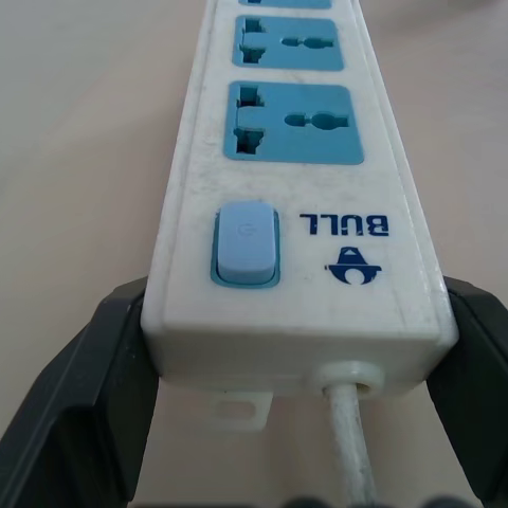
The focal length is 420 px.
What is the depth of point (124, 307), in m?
0.079
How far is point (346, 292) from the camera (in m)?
0.076
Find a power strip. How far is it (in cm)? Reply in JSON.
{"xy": [294, 280], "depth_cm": 7.7}
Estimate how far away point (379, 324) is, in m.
0.071
